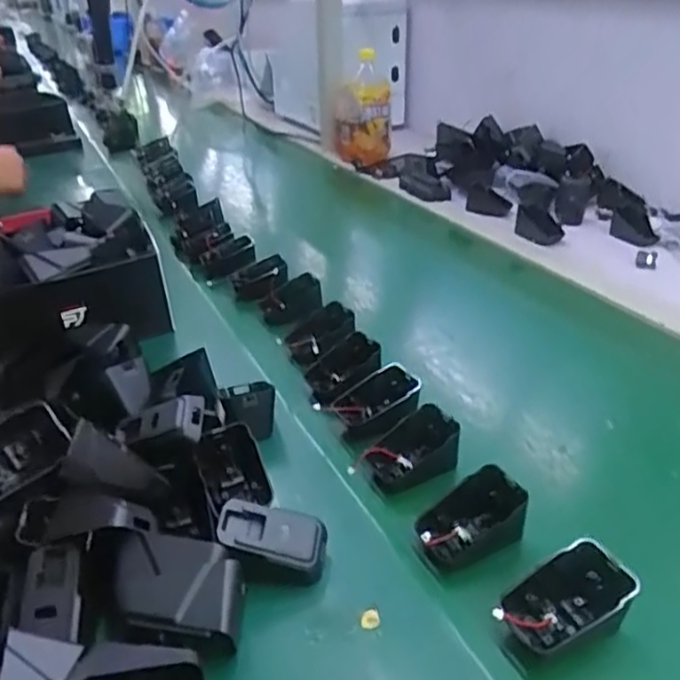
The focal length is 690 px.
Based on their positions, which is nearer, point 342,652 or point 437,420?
point 342,652

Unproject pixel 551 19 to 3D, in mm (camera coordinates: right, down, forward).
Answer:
(412, -624, 1338)

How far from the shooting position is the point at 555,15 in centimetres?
133.1

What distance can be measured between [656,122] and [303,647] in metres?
1.514

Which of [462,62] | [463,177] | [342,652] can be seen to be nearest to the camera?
[342,652]

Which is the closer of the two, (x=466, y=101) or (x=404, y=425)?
(x=404, y=425)

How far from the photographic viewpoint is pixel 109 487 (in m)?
0.421

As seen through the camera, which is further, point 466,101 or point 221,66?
point 221,66

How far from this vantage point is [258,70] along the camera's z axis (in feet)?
6.644

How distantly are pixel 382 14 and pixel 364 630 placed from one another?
55.73 inches

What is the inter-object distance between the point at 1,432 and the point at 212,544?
0.175m

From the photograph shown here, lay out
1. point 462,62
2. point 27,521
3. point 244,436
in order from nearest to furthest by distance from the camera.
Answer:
point 27,521, point 244,436, point 462,62

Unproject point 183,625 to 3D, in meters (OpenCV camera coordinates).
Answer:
(-0.082, 0.150, 0.361)

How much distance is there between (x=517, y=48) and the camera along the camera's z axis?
1385 millimetres

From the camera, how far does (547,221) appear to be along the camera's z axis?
0.964 meters

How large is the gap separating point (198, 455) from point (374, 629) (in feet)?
0.541

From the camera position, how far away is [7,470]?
470 mm

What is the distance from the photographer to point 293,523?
0.427 meters

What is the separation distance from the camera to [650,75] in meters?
1.465

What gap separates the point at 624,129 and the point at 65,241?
1290mm

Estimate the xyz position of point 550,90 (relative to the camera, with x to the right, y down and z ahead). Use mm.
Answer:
(445, -527, 1450)

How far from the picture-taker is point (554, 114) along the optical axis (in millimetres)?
1488

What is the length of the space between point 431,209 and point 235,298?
47.1cm
